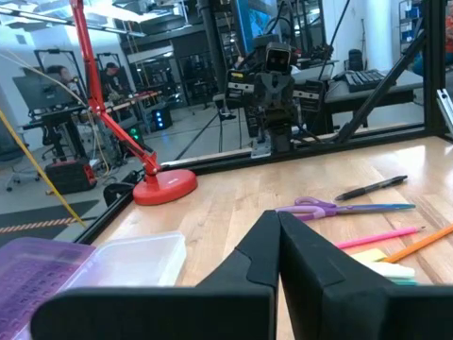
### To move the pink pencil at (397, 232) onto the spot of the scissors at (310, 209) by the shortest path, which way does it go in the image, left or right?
left

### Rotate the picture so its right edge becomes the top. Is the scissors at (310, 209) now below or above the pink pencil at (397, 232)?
below

